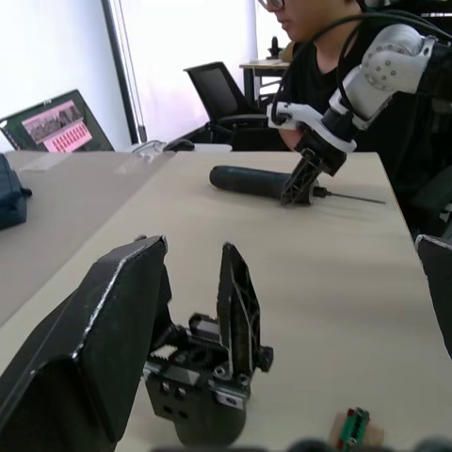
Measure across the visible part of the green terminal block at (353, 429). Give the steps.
Actual size ≈ 1.4 cm
Edge pixels: (342, 426), (365, 434)
Apparent size = √((365 − 342)² + (434 − 426)²) = 24 px
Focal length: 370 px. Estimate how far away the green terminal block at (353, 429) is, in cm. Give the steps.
Depth = focal length × actual size / apparent size = 370 × 1.4 / 24 = 21.6 cm
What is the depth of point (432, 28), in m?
0.372
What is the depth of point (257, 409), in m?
0.247
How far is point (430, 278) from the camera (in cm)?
9.3
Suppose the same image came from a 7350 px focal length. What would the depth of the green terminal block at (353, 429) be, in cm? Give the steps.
Depth = focal length × actual size / apparent size = 7350 × 1.4 / 24 = 428.8 cm
